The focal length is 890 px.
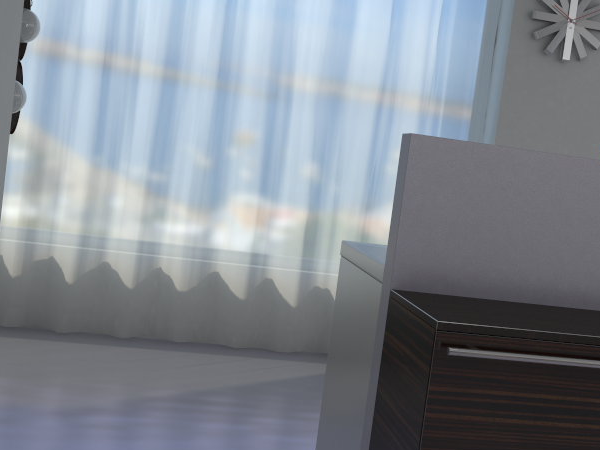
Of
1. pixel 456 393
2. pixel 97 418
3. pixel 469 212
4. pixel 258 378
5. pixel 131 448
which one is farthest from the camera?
pixel 258 378

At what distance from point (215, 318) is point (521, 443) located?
3511 millimetres

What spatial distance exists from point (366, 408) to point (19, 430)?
1.60 meters

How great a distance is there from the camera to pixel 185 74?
531cm

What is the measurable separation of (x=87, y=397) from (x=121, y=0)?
2354mm

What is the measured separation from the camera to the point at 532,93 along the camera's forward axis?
549 cm

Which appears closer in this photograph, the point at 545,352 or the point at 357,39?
the point at 545,352

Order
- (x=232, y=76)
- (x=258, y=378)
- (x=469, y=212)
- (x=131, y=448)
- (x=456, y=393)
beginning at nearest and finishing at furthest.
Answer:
(x=456, y=393) → (x=469, y=212) → (x=131, y=448) → (x=258, y=378) → (x=232, y=76)

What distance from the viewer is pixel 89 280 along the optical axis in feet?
17.4

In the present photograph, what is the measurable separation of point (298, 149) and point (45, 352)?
72.8 inches

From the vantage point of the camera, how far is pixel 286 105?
5389 millimetres

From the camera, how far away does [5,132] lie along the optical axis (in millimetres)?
3058

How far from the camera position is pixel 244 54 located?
535 centimetres

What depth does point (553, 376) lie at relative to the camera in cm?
210

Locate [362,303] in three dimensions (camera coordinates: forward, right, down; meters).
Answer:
(2.85, 0.20, 0.25)

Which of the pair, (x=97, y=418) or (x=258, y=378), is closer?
(x=97, y=418)

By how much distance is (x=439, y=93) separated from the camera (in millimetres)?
5515

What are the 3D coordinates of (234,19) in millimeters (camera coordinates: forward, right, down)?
(5313, -386, -1221)

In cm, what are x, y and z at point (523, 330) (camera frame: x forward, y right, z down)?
(208, 53, 25)

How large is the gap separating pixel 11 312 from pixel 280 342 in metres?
1.56

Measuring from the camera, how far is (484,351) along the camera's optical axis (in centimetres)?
202

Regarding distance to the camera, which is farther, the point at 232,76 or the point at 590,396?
the point at 232,76

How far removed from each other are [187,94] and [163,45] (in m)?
0.31
